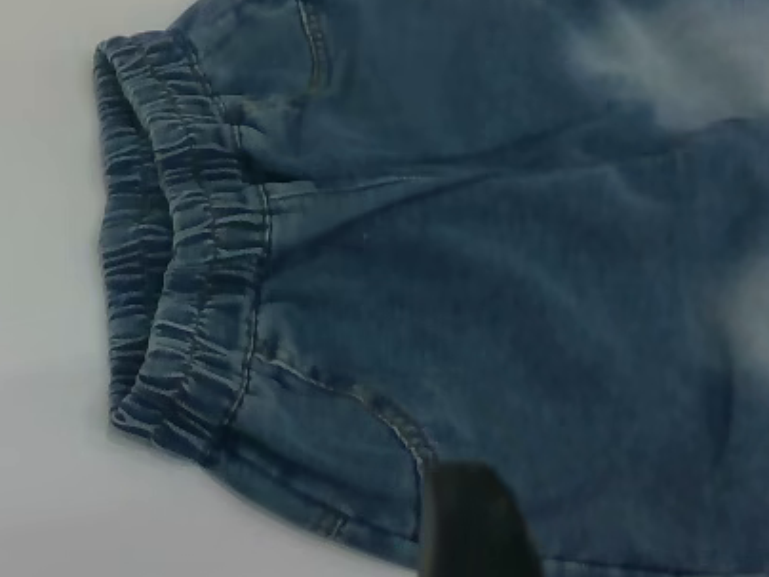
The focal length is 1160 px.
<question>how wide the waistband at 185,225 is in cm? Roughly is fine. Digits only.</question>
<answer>8</answer>
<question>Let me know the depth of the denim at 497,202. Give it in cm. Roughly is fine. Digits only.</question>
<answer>55</answer>
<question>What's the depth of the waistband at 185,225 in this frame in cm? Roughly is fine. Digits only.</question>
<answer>52</answer>
